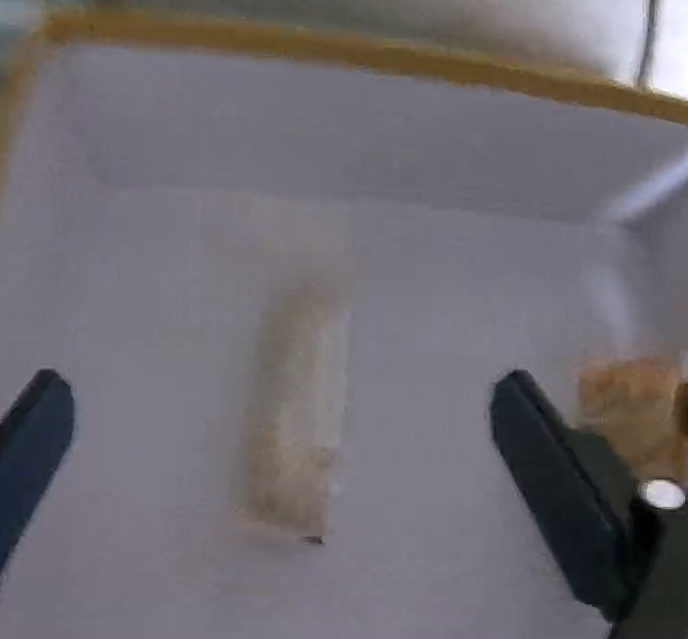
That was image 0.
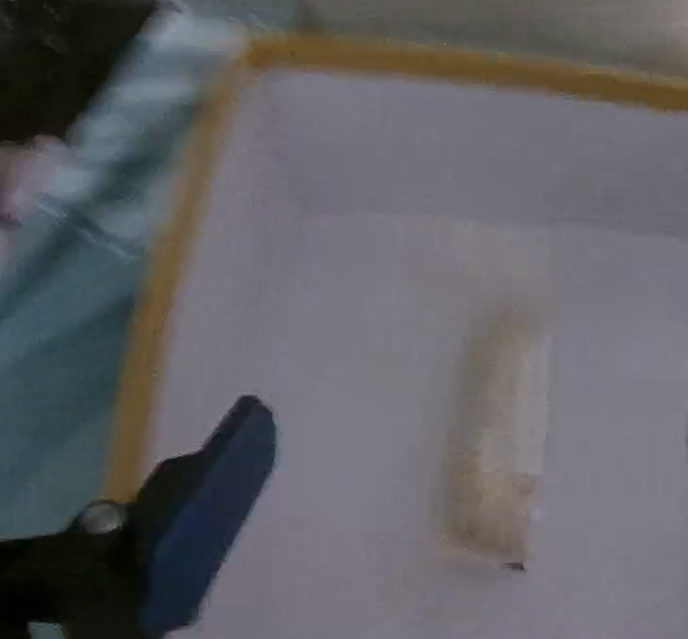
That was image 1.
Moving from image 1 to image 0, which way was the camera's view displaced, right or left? right
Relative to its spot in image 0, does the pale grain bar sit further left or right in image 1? right
